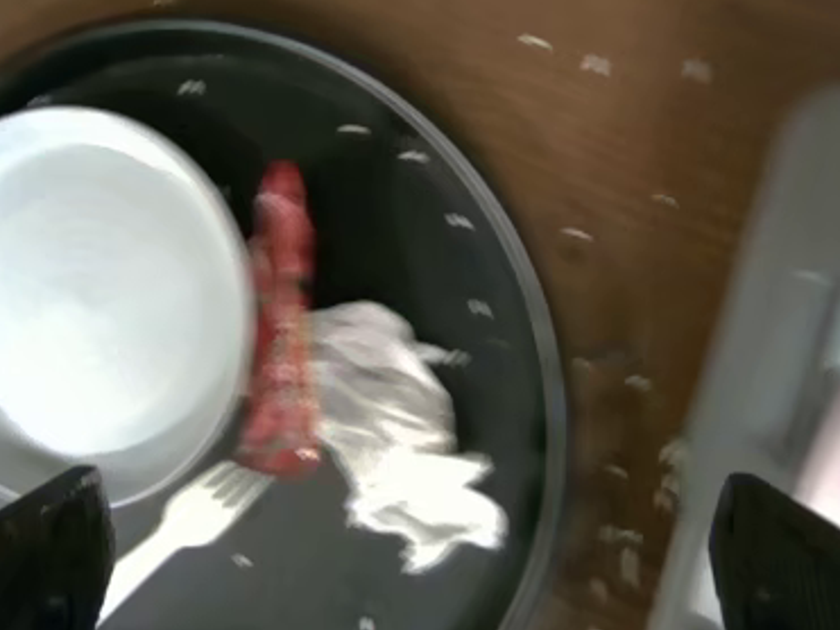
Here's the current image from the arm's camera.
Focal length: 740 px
* **distance camera to the white fork near (x=213, y=499) (mm):** 338
* **TCP lateral offset to the white fork near (x=213, y=499) (mm; use signs: + is right):** -88
* **the white bowl near (x=69, y=284) depth estimate (mm):** 356
* **the white bowl near (x=69, y=284) left or right of hand:** left
